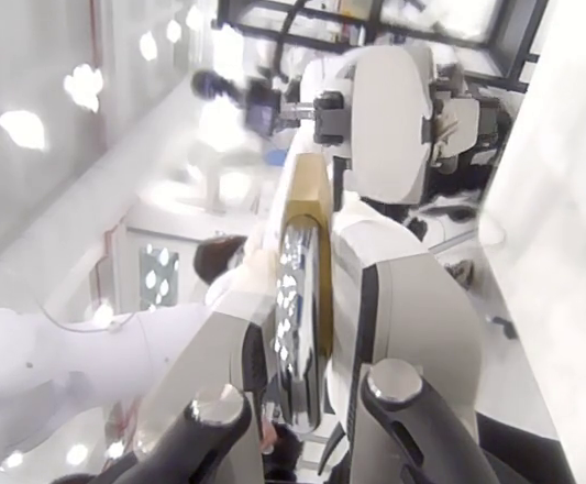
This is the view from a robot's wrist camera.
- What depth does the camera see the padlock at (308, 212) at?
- 0.11 metres.
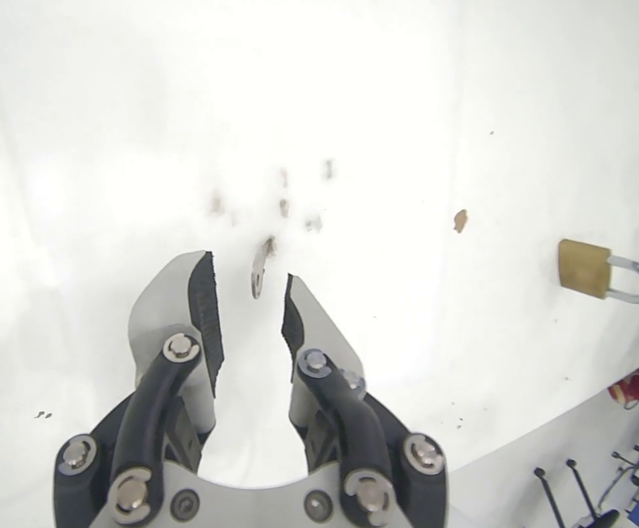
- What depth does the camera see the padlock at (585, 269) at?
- 0.27 metres.
